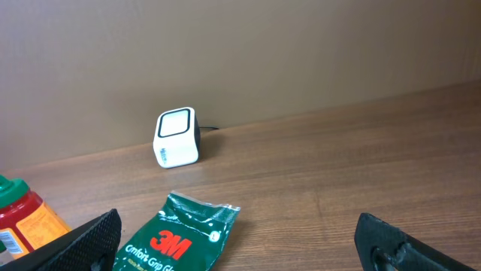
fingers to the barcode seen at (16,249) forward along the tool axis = 0.098m
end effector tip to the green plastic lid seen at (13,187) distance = 0.265m
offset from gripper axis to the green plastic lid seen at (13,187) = 0.223m left / 0.076m down
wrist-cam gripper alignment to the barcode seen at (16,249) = 0.221m left / 0.132m down
